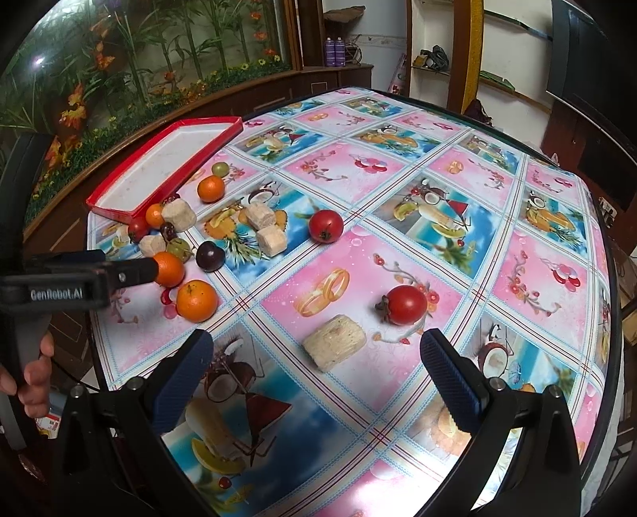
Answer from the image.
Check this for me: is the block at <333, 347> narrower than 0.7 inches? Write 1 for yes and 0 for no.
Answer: 0
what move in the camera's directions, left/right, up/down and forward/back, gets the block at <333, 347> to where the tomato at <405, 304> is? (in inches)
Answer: right 1.9 inches, then up 0.9 inches, then forward 0.6 inches
